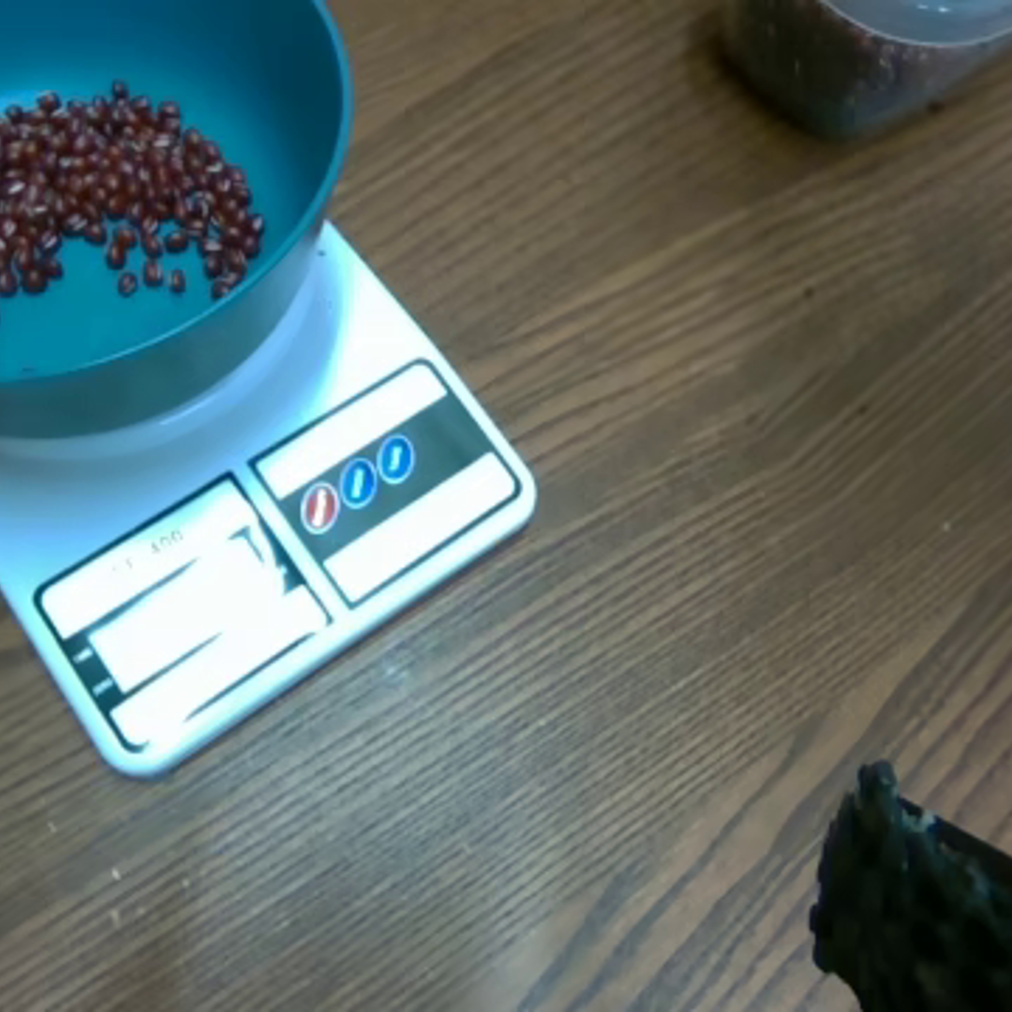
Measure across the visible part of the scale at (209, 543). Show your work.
Real span ~ 15.0 cm
Edges: (12, 606), (431, 344)
Apparent span = sqrt((431 - 12)**2 + (606 - 344)**2) = 494 px
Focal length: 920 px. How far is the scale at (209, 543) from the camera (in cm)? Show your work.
Depth = focal length * real span / apparent span = 920 * 15.0 / 494 = 27.9 cm
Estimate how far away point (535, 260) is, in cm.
34.3
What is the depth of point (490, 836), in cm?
26.1
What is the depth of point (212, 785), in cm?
26.3
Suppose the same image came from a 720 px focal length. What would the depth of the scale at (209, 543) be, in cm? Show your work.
Depth = focal length * real span / apparent span = 720 * 15.0 / 494 = 21.9 cm
